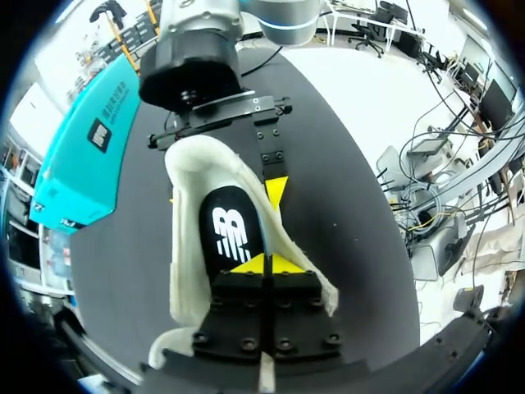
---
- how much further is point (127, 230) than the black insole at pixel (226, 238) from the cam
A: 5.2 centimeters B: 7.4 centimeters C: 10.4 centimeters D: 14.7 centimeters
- A
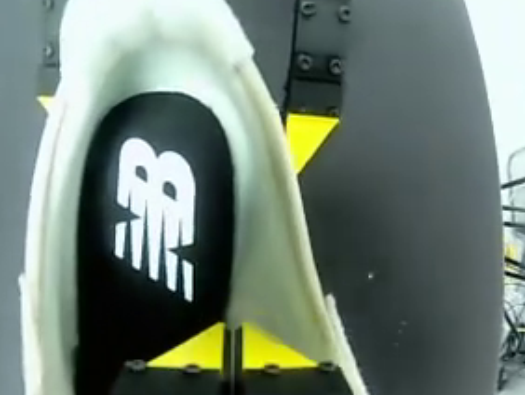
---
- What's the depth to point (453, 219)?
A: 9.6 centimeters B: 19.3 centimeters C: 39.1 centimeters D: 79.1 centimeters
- B
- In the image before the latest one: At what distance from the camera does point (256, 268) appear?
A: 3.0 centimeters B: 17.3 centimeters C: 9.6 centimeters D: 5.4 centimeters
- C
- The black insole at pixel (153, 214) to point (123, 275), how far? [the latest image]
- 2.2 centimeters
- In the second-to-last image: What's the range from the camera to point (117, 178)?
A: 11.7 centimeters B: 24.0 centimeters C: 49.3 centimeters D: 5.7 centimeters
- B
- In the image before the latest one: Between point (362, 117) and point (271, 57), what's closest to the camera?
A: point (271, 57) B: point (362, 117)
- A
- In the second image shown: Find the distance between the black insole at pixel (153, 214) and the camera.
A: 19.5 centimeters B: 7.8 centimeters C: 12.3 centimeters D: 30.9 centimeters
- C
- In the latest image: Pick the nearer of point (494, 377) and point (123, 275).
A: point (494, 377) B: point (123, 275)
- B
